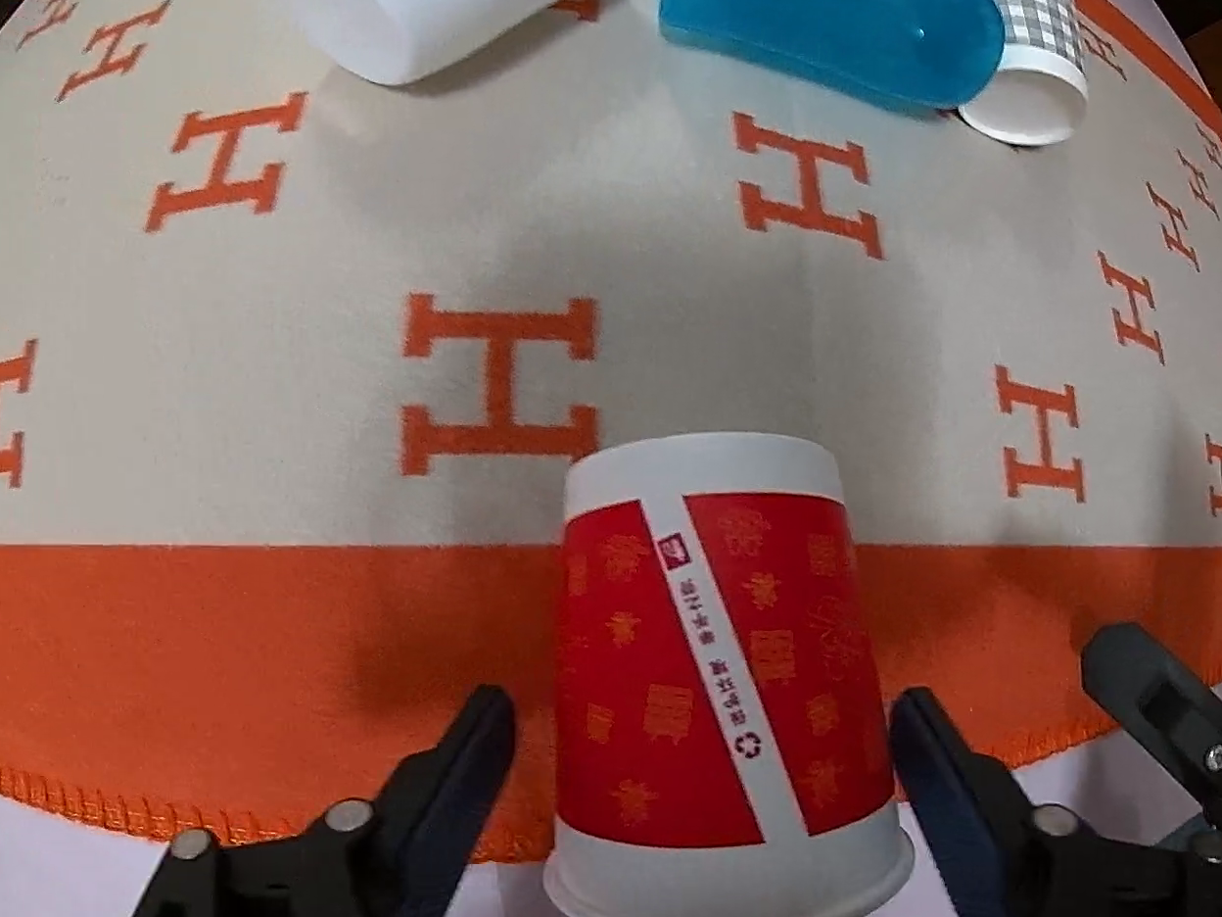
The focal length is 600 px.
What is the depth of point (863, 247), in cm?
15.9
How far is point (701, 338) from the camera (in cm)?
14.4
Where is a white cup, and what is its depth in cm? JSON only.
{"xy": [1038, 95], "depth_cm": 14.7}
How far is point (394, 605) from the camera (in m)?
0.12
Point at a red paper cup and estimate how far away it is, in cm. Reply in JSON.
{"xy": [723, 736], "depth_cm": 8.2}
